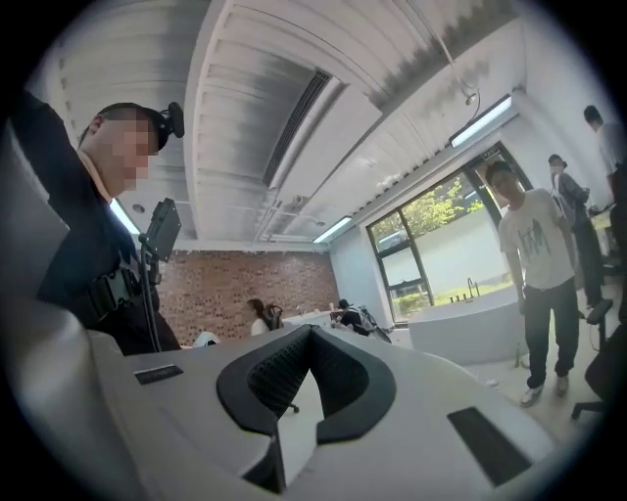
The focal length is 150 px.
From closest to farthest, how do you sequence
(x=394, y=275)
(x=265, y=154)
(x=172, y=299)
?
(x=265, y=154)
(x=172, y=299)
(x=394, y=275)

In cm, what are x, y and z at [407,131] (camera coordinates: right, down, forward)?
(245.5, -278.5, 256.7)

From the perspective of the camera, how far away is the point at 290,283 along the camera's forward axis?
249.84 inches

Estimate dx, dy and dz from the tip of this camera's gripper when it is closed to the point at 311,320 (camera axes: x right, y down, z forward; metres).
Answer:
(0.230, 2.888, 5.333)

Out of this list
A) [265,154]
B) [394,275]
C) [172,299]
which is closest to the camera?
[265,154]

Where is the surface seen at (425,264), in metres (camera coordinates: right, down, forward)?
(4.206, 0.633, 4.259)

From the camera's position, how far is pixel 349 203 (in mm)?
5264

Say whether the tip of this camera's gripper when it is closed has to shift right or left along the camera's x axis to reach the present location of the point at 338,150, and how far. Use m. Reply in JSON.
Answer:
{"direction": "right", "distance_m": 0.656}

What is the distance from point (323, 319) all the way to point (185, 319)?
5202mm

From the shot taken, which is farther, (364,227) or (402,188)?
(364,227)

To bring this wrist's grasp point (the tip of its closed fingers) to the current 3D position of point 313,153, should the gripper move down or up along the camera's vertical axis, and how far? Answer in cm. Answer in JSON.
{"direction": "up", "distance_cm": 184.6}

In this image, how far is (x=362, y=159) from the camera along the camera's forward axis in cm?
338.6

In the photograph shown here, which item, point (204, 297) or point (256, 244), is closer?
point (204, 297)

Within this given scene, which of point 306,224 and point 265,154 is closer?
point 265,154

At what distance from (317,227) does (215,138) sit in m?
5.092

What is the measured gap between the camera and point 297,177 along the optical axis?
3.060 m

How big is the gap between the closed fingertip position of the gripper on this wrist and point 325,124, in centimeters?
283.1

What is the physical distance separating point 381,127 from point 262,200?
3.568 meters

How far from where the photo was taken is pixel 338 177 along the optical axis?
12.840 ft

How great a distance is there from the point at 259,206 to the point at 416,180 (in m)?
5.241

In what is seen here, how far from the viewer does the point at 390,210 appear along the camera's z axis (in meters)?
5.369

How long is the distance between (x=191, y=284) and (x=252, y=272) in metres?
2.346

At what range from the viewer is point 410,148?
9.971 ft

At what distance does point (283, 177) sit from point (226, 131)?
1494 mm

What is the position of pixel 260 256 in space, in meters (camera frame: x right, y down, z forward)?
(-1.954, 0.442, 6.138)

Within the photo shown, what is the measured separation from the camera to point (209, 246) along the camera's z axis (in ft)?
17.059

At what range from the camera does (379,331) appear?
4158mm
